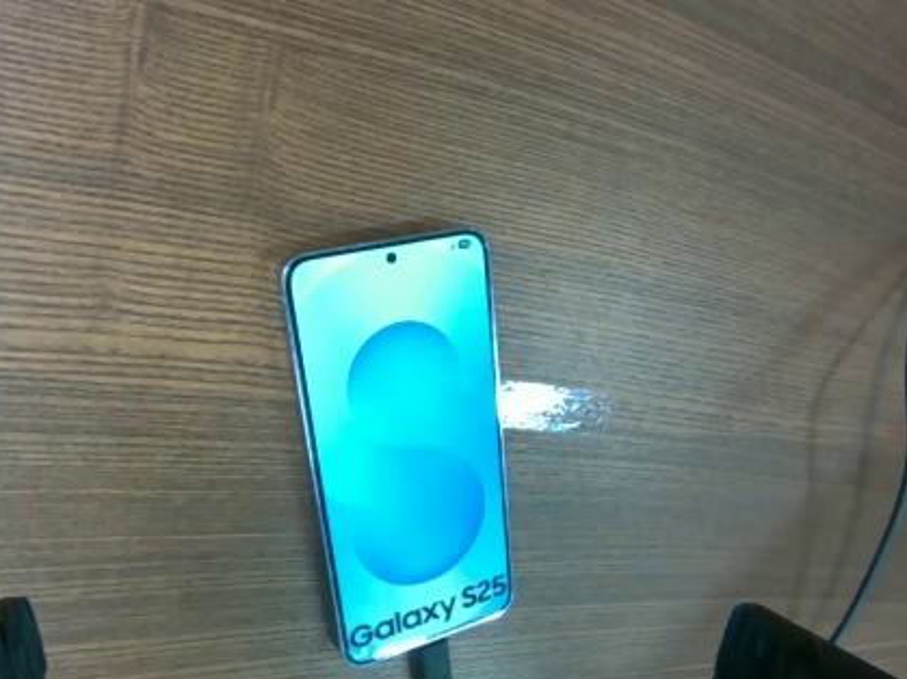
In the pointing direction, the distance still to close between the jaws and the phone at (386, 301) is 14.0 cm.
